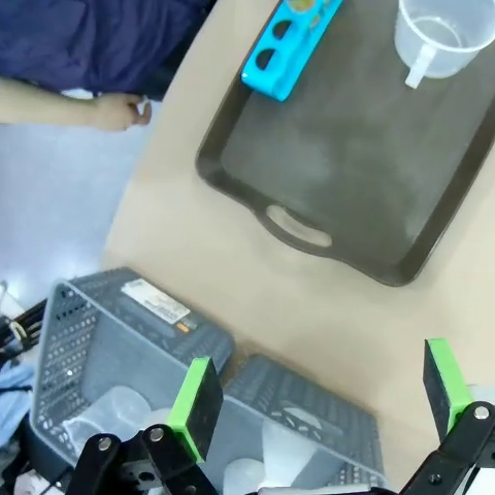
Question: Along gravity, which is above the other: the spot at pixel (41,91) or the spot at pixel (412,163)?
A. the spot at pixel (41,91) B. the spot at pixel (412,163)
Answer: A.

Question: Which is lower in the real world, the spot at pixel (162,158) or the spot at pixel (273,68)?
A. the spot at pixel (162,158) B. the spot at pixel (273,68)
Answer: A.

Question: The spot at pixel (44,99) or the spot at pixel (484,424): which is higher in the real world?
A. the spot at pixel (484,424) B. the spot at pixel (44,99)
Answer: A.

